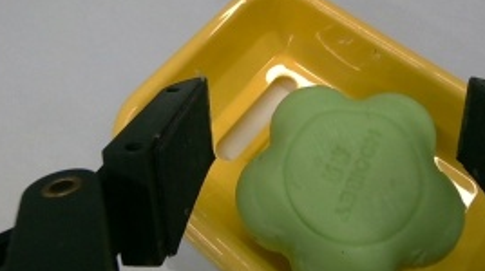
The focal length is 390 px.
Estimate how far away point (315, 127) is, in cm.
11.5
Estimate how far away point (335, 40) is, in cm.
15.2
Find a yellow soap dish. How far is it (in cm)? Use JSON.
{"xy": [299, 26], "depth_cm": 15.9}
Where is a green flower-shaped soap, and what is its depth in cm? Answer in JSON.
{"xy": [353, 190], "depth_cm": 10.5}
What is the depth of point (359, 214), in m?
0.103
